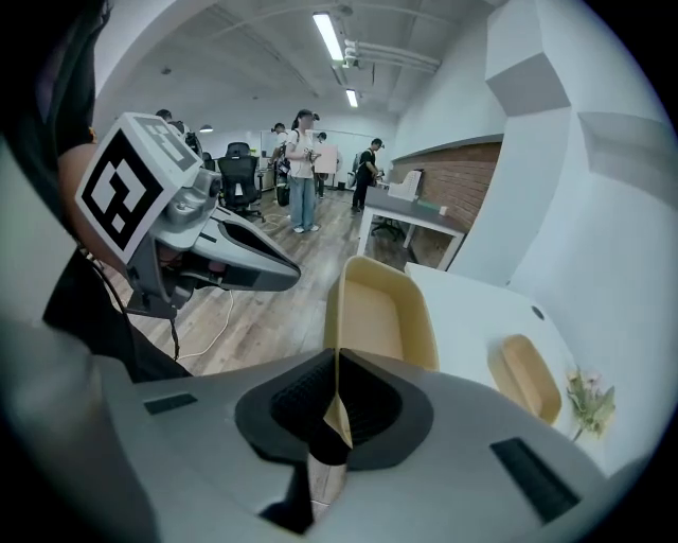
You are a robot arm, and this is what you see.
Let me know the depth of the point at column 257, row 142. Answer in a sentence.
The point at column 257, row 142 sits 4.38 metres from the camera.
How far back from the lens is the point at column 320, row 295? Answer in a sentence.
Along the camera's viewing axis, the point at column 320, row 295 is 1.33 metres out.
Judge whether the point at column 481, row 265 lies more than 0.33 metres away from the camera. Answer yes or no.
Yes.
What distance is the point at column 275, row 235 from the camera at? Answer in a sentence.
The z-distance from the camera to the point at column 275, row 235 is 2.09 metres.
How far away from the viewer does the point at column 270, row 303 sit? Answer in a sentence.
From the viewpoint of this photo, the point at column 270, row 303 is 1.18 metres away.
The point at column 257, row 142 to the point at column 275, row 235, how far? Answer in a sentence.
The direct distance between the point at column 257, row 142 and the point at column 275, row 235 works out to 4.96 metres.
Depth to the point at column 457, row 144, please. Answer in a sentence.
The image puts the point at column 457, row 144 at a depth of 1.06 metres.
